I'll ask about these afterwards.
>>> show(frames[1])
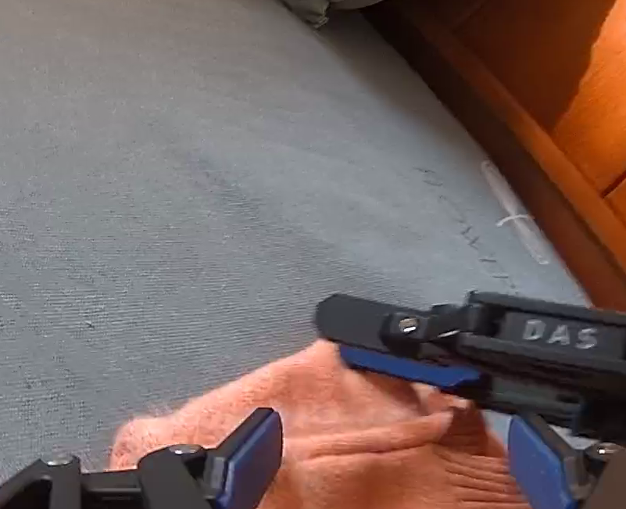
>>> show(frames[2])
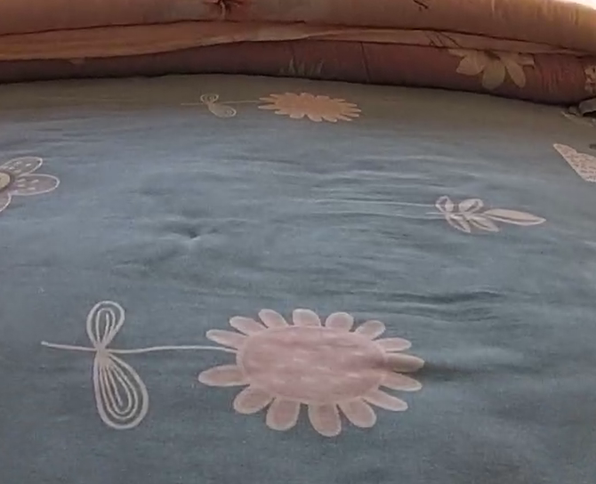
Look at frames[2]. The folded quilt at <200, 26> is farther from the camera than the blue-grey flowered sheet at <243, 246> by 535mm.
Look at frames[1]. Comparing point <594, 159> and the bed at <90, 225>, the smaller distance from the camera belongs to the bed at <90, 225>.
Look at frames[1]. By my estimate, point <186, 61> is 343mm from the camera.
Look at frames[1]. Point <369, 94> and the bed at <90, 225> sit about 342mm from each other.
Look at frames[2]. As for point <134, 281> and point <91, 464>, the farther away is point <134, 281>.
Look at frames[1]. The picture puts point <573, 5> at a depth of 524mm.
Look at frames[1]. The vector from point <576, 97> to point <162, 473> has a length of 550mm.
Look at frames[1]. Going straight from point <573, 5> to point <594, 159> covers 170mm.
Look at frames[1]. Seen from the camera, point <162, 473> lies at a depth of 93mm.
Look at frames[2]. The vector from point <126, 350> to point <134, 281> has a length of 91mm.
